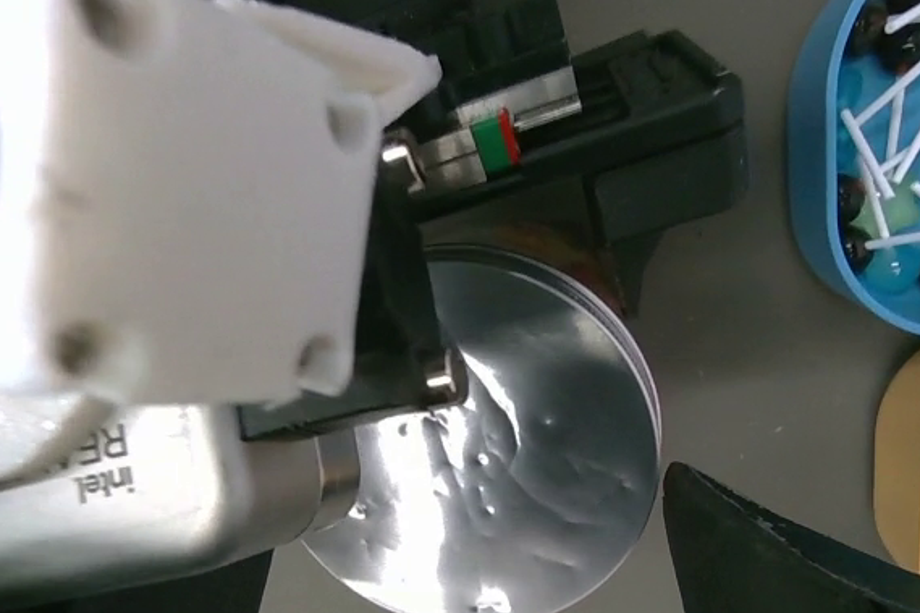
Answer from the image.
(1) which one closer to gripper, the blue tray near (828, 81) or the silver lid near (505, 502)?
(A) the blue tray (B) the silver lid
Solution: (B) the silver lid
